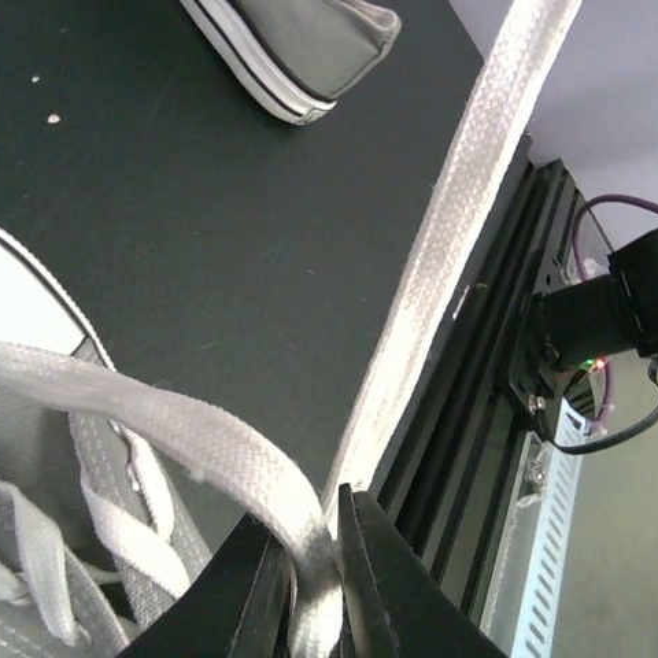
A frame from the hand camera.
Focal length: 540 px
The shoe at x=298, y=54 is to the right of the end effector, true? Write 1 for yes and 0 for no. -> 0
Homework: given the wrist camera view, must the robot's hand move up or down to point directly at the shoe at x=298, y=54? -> up
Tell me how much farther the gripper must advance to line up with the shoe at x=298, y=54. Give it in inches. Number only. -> 9.3
